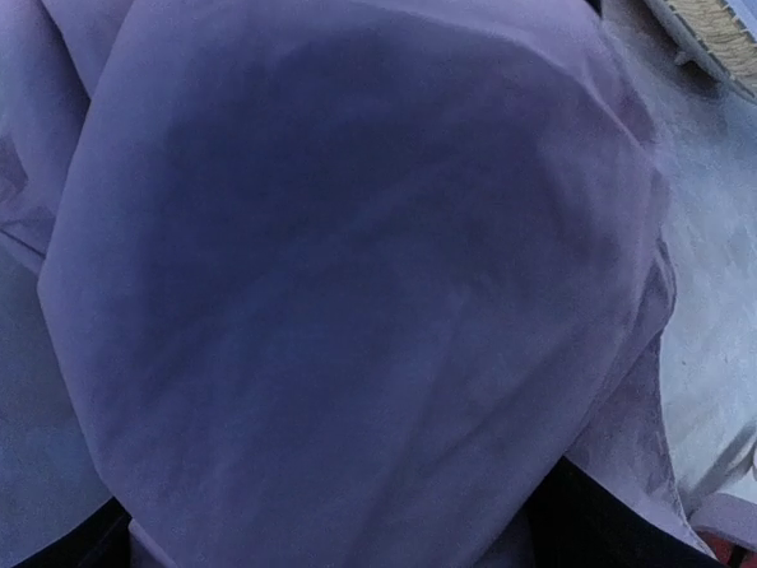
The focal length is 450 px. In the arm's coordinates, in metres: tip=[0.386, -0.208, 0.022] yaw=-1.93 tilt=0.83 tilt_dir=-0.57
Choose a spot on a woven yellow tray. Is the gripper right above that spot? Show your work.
Woven yellow tray: at (696, 8)
Where the gripper would land: (342, 478)
Error right in the picture ≈ 0.296 m
Error up in the picture ≈ 0.294 m
Picture right, in the arm's axes = (cos(yaw), sin(yaw)) = (cos(-1.93), sin(-1.93)) = (-0.352, -0.936)
Picture up, in the arm's axes = (-sin(yaw), cos(yaw)) = (0.936, -0.352)
Move = error right × picture right + error up × picture up = 0.296 × (-0.352, -0.936) + 0.294 × (0.936, -0.352) = (0.171, -0.381) m
Goal = tip + move = (0.386, -0.208) + (0.171, -0.381) = (0.557, -0.589) m
Distance to move = √(0.171² + (-0.381)²) = 0.418 m
Lined up (within 0.02 m)? 0.418 ≥ 0.02, so no
